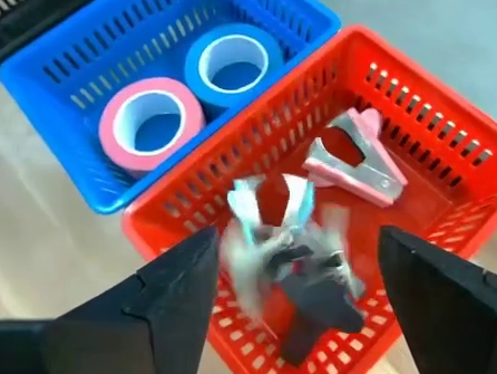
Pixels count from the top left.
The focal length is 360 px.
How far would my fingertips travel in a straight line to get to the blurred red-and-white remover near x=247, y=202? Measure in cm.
8.1
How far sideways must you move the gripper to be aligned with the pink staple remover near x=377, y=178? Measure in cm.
right 4.8
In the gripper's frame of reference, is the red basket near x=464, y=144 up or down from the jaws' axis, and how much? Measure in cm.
up 1.0
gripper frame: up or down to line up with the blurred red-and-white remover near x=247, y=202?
down
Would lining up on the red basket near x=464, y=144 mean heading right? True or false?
true
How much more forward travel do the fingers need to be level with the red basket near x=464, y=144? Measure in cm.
7.4
